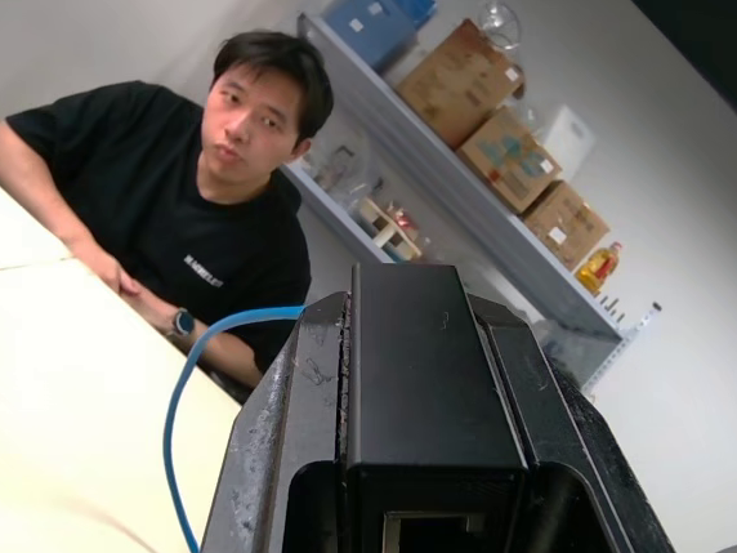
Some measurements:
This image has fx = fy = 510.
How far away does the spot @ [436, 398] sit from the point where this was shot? That's 6.2cm.
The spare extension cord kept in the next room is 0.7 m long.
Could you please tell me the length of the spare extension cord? The spare extension cord is 0.7 m long.
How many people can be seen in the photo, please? There is one person in the photo.
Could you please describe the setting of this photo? It is an indoor room with pale walls, a light-coloured table and shelves holding boxes and other items.
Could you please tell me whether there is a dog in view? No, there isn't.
